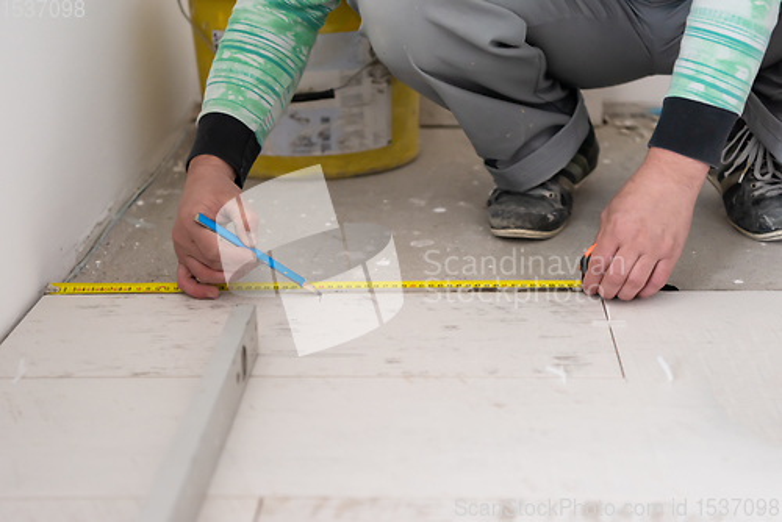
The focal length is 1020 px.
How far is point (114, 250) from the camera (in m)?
1.346
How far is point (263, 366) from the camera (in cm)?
106.3
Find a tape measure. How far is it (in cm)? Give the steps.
Position in the image: (337, 285)
Endpoints: (50, 289), (581, 285)
Apparent size = √((581 - 50)² + (289 - 285)²) = 531 px
Actual size ≈ 62.9 cm
Distance from the camera = focal length × actual size / apparent size = 1020 × 62.9 / 531 = 120.8 cm
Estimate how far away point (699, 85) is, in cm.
108.0
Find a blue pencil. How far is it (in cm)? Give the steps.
Position in the image: (257, 253)
Endpoints: (196, 216), (319, 293)
Apparent size = √((319 - 196)² + (293 - 216)²) = 145 px
Actual size ≈ 16.0 cm
Distance from the camera = focal length × actual size / apparent size = 1020 × 16.0 / 145 = 112.6 cm
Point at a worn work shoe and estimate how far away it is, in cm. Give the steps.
Position in the image: (543, 199)
Endpoints: (495, 235), (599, 150)
Apparent size = √((599 - 495)² + (235 - 150)²) = 134 px
Actual size ≈ 17.8 cm
Distance from the camera = focal length × actual size / apparent size = 1020 × 17.8 / 134 = 135.5 cm
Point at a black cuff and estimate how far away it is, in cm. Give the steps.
Position in the image: (693, 130)
Endpoints: (657, 124), (726, 136)
Apparent size = √((726 - 657)² + (136 - 124)²) = 70 px
Actual size ≈ 7.4 cm
Distance from the camera = focal length × actual size / apparent size = 1020 × 7.4 / 70 = 107.8 cm
